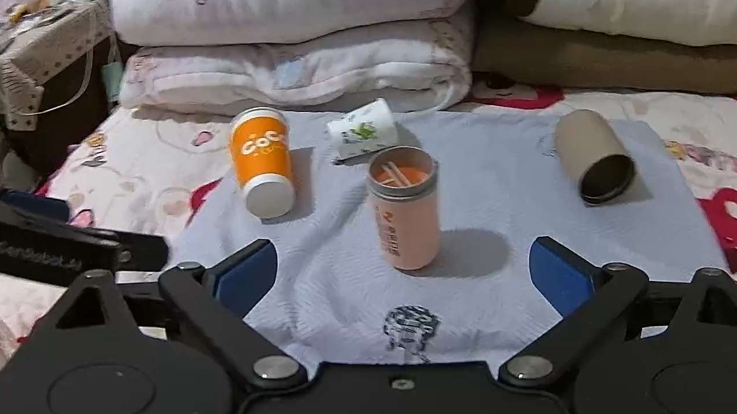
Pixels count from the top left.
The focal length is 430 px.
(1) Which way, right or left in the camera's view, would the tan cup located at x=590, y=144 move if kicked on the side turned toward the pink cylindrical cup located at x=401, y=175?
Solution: right
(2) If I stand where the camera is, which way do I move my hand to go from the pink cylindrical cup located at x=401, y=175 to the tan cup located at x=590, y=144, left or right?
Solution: right
